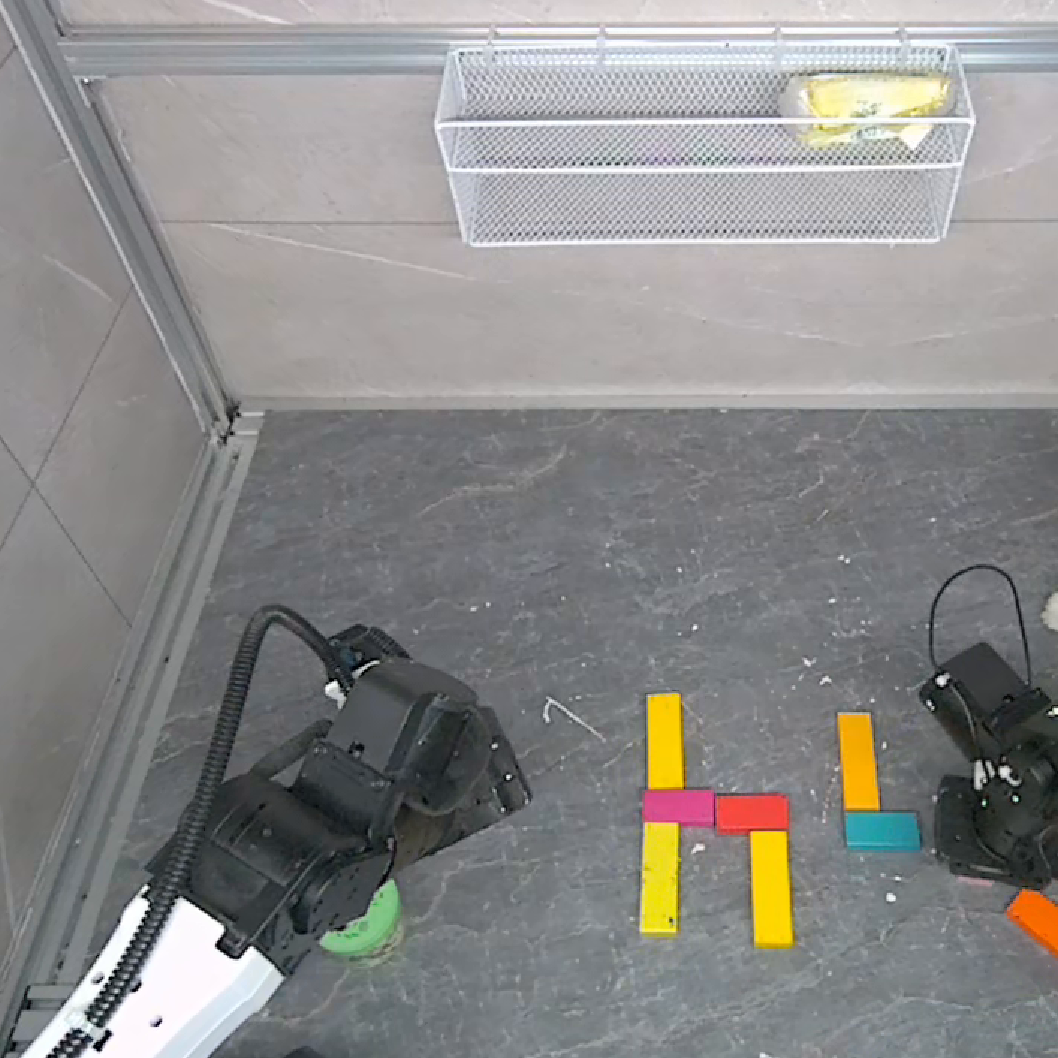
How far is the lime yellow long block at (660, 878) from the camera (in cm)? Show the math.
Edge pixels: (660, 822), (660, 933)
True span ≈ 8.8 cm
Span in the image = 933 - 822 = 111 px
Focal length ≈ 1090 px
Depth = focal length · true span / span in the image = 1090 · 8.8 / 111 = 86.4 cm
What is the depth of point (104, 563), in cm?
104.0
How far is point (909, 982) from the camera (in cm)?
84.0
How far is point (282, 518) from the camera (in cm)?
113.7
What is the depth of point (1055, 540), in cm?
111.4
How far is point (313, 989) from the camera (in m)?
0.836
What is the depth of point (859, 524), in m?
1.133
